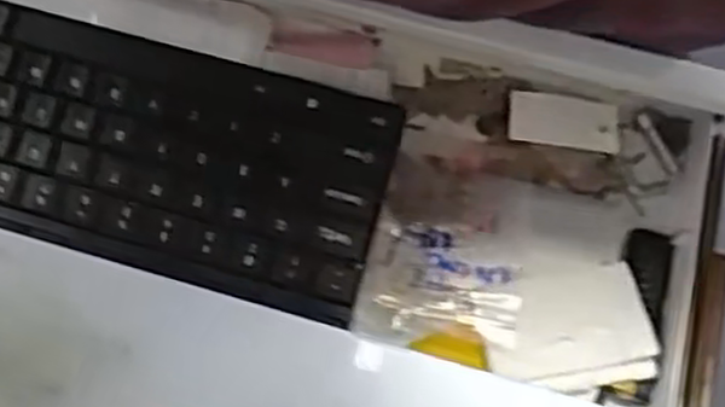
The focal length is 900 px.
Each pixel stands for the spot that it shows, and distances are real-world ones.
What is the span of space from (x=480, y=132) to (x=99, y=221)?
18.7 centimetres

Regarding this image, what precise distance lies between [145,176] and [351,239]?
0.306 ft

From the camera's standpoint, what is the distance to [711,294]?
0.398 metres

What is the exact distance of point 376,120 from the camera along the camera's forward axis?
1.342 feet

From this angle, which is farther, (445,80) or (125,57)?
(445,80)

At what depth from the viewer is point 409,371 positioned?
1.070ft

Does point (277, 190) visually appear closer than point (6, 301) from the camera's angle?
No

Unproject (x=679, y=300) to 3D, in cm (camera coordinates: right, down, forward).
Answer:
(13.2, 4.1, 40.9)

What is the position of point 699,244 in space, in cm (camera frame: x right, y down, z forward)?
(14.0, 1.8, 41.3)

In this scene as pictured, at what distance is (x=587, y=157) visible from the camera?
0.443 m

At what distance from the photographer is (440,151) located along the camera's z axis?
1.460ft

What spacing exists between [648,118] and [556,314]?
0.363ft

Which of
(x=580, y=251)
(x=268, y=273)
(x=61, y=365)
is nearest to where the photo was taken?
(x=61, y=365)

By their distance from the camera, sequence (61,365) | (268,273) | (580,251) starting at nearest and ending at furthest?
1. (61,365)
2. (268,273)
3. (580,251)

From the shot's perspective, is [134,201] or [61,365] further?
[134,201]

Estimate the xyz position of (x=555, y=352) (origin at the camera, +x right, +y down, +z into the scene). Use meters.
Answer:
(0.080, 0.063, 0.400)

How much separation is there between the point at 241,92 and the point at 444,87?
0.353 ft

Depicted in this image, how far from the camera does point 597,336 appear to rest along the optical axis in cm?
40.3

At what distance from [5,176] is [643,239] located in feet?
0.931

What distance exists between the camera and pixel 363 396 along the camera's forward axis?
12.61 inches

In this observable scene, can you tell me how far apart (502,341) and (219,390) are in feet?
0.460

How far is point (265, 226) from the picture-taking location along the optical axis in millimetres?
386

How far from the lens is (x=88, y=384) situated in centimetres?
30.7
